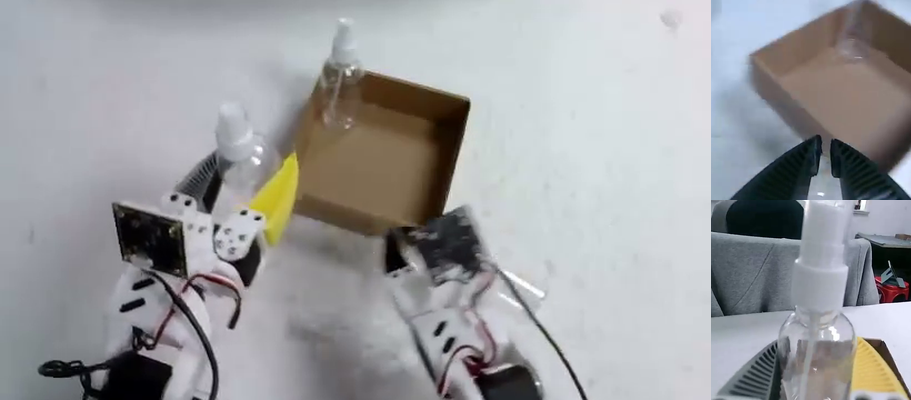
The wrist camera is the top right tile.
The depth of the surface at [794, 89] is 27.5 centimeters.
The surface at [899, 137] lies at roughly 23.8 centimeters from the camera.
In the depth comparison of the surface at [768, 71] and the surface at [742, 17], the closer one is the surface at [768, 71].
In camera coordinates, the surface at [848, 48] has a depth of 31.1 centimeters.
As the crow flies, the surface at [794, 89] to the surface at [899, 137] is 12.3 centimeters.
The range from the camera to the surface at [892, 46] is 28.8 centimeters.
